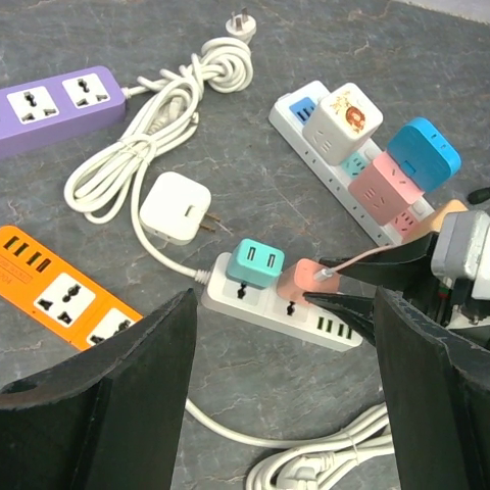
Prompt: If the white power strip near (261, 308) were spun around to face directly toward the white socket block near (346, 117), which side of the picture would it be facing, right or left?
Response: right

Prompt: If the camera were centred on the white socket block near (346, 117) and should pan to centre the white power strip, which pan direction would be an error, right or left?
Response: right

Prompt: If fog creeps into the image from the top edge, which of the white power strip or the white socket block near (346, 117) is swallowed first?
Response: the white socket block

